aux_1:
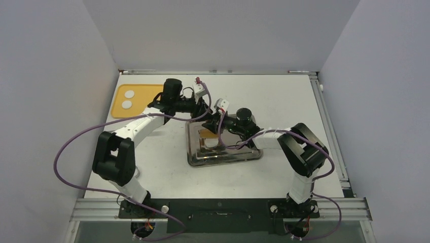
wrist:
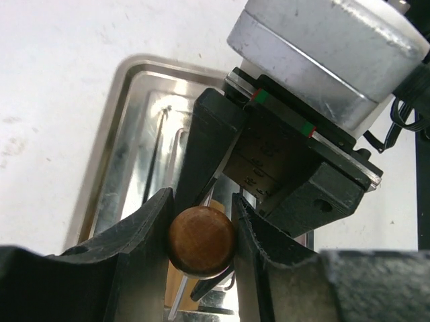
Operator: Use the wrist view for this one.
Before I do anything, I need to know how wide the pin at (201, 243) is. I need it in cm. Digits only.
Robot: 2.5
